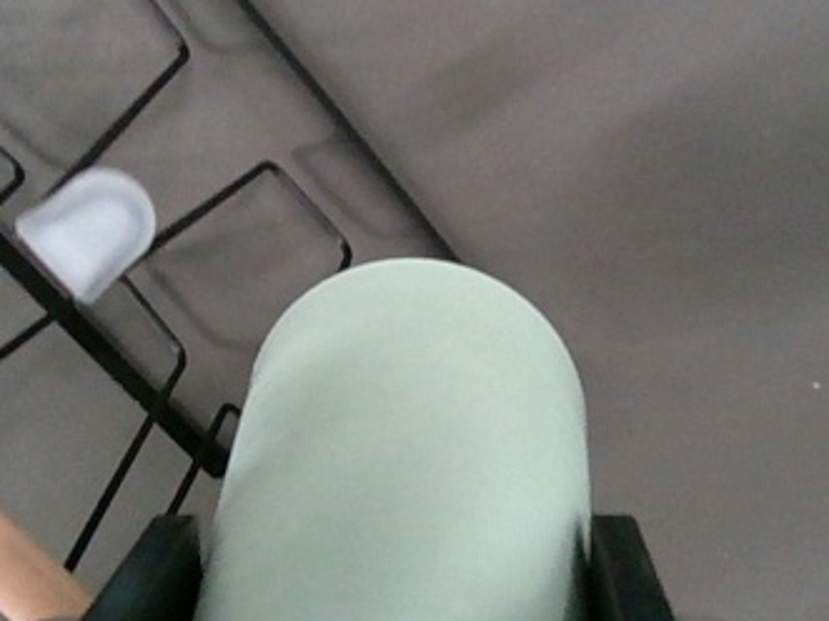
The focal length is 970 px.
So that the arms' paths don't cross, which object should the right-hand arm in the image handle, the grey-green cup or the peg? Format: JSON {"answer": "the grey-green cup"}
To push the peg closer to the grey-green cup, which way in the camera image should the gripper shove it, left or right? Format: JSON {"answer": "right"}
